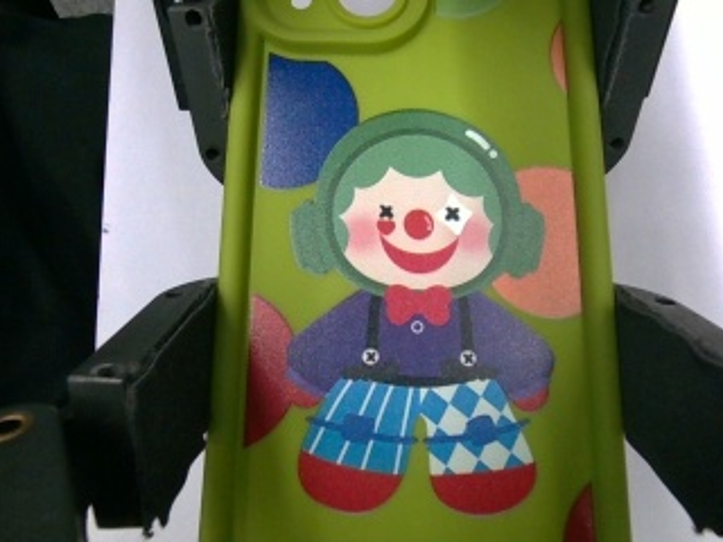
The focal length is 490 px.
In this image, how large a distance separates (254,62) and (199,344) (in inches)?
2.03

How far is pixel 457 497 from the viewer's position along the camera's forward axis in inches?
2.96

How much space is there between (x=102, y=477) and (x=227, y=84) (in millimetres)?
67

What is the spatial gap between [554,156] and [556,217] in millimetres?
11

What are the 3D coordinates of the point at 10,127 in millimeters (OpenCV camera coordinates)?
(-177, -72, 245)

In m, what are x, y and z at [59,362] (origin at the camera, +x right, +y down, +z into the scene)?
(-0.146, 0.044, 0.236)

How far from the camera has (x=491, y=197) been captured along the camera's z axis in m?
0.085

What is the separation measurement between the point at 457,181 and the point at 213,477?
6.3 cm

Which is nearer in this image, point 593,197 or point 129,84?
point 593,197

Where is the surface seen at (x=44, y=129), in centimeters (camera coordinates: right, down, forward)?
(-16.2, -7.2, 24.8)

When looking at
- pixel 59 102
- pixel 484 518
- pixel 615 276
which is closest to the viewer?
pixel 484 518

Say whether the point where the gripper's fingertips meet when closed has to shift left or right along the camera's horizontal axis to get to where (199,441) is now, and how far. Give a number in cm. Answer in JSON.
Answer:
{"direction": "left", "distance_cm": 3.5}

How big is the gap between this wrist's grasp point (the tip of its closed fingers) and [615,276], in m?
0.111

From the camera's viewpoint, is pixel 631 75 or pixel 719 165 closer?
pixel 631 75

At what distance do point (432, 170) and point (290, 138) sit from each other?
26mm

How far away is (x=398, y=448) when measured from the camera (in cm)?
7.6

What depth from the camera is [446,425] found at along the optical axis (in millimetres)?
77

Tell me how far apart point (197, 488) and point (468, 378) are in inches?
4.95

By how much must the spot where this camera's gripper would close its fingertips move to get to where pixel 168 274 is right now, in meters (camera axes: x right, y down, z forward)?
(-0.081, -0.005, 0.070)

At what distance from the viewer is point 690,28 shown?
208 mm

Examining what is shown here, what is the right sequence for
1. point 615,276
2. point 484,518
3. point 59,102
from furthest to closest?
point 59,102 > point 615,276 > point 484,518

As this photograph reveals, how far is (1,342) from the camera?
0.227 m

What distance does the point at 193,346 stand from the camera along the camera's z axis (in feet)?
0.244

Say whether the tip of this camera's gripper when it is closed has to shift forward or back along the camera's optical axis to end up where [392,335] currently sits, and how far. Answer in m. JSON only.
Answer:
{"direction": "back", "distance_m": 0.032}

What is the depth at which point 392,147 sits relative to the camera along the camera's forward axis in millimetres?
87

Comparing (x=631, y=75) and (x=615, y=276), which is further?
(x=615, y=276)

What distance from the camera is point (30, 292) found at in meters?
0.236
